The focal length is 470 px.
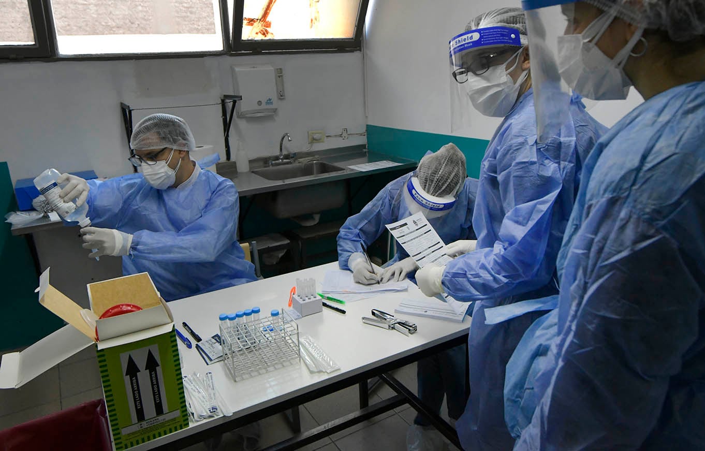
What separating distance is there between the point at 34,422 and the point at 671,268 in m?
1.45

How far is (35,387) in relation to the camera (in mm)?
2512

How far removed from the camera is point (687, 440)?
0.69m

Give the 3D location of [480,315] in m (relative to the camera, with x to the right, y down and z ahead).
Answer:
(0.35, 0.25, 1.29)

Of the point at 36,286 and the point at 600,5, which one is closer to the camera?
the point at 600,5

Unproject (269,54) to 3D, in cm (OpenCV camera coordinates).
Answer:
(-61, -126, 345)

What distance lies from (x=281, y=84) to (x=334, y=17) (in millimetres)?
693

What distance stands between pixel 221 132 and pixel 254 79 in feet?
1.46

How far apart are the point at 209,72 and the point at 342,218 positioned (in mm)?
1510

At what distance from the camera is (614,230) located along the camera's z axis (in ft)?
2.10

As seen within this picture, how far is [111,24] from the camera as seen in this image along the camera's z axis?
294 cm

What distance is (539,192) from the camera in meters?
1.10

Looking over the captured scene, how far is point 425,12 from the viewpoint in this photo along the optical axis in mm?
3129

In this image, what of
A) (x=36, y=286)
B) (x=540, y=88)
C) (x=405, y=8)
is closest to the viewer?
(x=540, y=88)

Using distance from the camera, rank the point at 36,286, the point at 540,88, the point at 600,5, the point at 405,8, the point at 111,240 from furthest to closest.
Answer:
1. the point at 405,8
2. the point at 36,286
3. the point at 111,240
4. the point at 540,88
5. the point at 600,5

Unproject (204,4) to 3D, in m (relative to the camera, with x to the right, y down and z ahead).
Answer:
(-1.01, -1.50, 3.19)

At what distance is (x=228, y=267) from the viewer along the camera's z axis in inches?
82.0

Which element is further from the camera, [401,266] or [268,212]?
[268,212]

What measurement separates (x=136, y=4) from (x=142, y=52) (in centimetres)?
28

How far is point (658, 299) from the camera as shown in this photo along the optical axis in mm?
626

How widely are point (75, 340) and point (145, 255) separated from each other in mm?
897

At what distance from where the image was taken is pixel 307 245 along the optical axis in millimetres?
3695

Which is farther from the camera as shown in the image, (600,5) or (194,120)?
(194,120)
